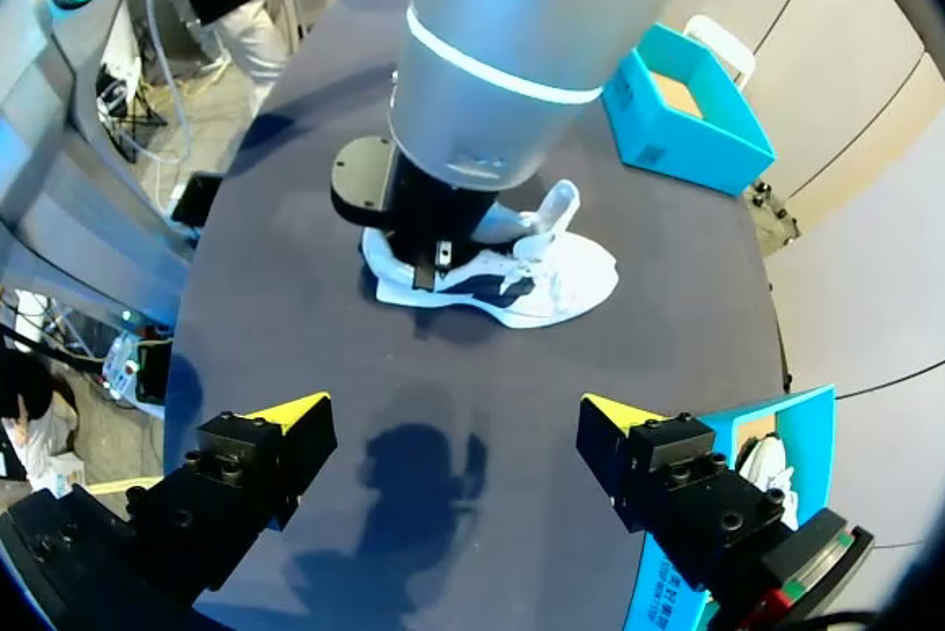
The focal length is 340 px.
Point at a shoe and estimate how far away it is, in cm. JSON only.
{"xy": [556, 274], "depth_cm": 35.1}
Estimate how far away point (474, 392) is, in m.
0.364
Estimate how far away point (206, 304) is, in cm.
36.7
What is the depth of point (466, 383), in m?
0.367
